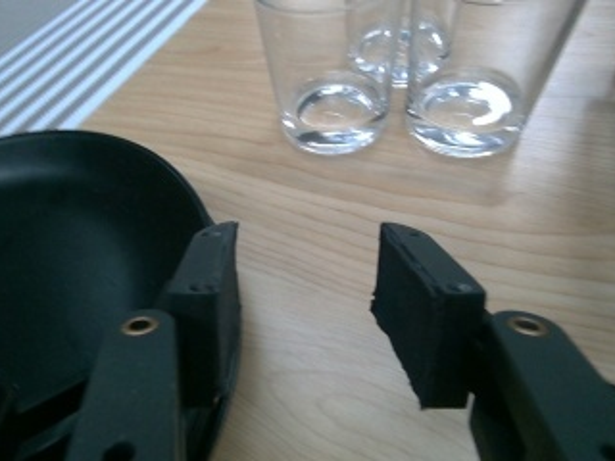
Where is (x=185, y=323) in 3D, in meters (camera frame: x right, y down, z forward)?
(-0.021, 0.016, 0.070)

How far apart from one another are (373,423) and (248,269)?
8.5cm

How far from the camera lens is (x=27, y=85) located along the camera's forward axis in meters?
0.321

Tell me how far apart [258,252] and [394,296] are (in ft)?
0.389

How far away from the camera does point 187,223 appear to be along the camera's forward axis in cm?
17.2

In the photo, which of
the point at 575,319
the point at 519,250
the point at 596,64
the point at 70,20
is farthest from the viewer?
the point at 70,20

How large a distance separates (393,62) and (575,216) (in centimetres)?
11.2

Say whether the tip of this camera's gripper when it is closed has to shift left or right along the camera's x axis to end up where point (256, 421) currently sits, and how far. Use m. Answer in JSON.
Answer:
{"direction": "left", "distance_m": 0.019}

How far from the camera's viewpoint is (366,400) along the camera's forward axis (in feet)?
0.520

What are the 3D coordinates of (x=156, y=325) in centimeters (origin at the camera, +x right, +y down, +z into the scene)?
(-2.4, 1.5, 6.5)

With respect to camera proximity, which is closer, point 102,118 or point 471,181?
point 471,181

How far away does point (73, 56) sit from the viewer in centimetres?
34.3

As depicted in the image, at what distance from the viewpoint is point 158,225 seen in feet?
0.607

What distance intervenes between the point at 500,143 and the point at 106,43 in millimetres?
326

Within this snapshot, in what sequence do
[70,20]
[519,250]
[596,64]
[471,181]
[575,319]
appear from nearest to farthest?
[575,319] < [519,250] < [471,181] < [596,64] < [70,20]

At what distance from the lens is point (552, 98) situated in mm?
254

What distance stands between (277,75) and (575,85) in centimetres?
18.0

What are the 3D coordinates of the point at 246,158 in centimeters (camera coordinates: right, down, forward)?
(-3.6, -4.3, 24.5)

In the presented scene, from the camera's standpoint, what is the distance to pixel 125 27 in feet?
1.203

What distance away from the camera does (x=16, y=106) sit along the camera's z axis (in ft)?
0.996

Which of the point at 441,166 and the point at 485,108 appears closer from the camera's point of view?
the point at 485,108

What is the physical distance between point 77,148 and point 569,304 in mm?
232

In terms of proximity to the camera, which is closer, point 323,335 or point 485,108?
point 323,335

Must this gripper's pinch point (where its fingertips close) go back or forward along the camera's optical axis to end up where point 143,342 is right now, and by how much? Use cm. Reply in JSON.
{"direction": "back", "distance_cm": 5.2}

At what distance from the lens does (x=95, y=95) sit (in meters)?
0.302

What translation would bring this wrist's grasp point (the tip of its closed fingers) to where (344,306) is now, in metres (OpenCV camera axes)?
(0.016, 0.026, 0.070)

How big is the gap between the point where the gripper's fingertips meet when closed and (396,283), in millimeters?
29
